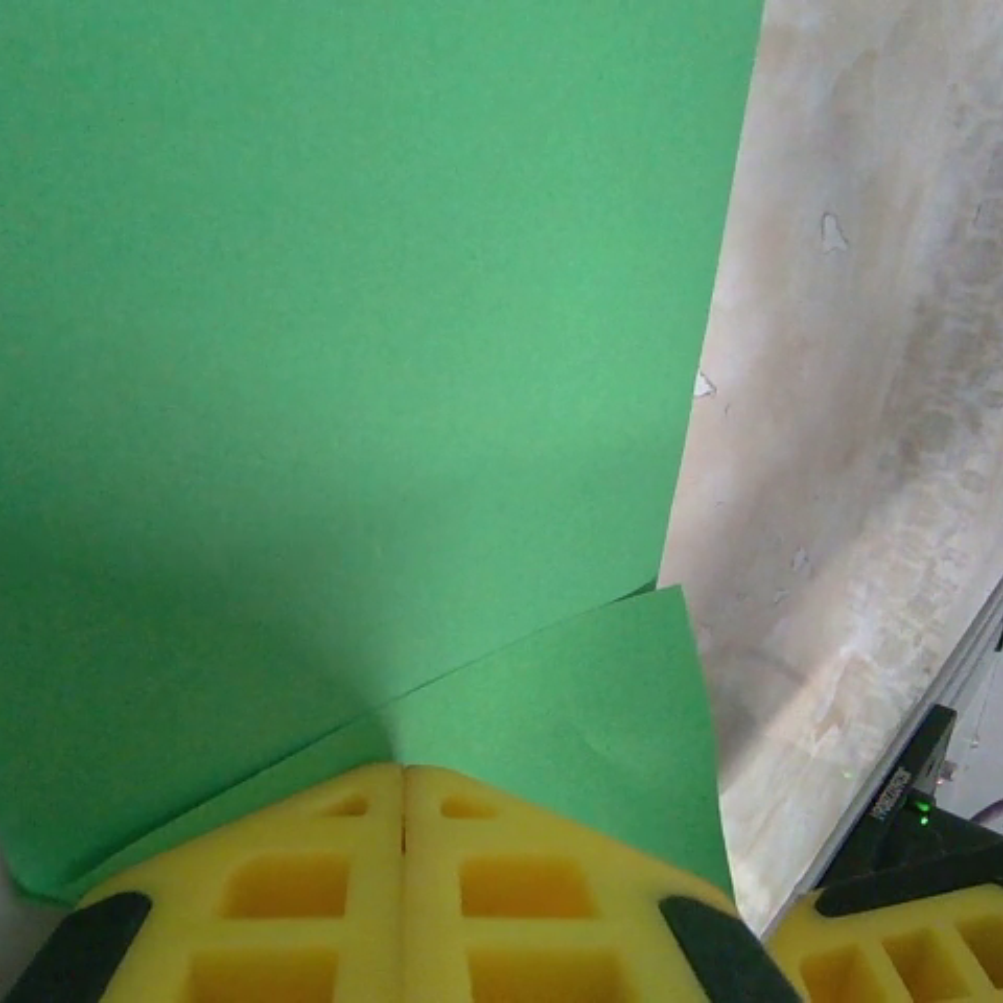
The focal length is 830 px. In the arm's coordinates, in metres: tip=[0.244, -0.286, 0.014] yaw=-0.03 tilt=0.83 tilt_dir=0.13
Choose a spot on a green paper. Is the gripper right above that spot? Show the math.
Green paper: at (299, 308)
Spot straight below the gripper: (386, 798)
Offset right in the picture: about -0.012 m
Offset up in the picture: about 0.057 m
Picture right, in the arm's axes = (cos(yaw), sin(yaw)) = (cos(-0.03), sin(-0.03)) = (1.000, -0.030)
Picture up, in the arm's axes = (-sin(yaw), cos(yaw)) = (0.030, 1.000)
Move = offset right * picture right + offset up * picture up = -0.012 * (1.000, -0.030) + 0.057 * (0.030, 1.000) = (-0.010, 0.057) m
Target = tip + move = (0.244, -0.286) + (-0.010, 0.057) = (0.234, -0.229) m
Distance to move = sqrt((-0.010)^2 + 0.057^2) = 0.058 m
Lined up (within 0.02 m)? 0.058 >= 0.02, so no
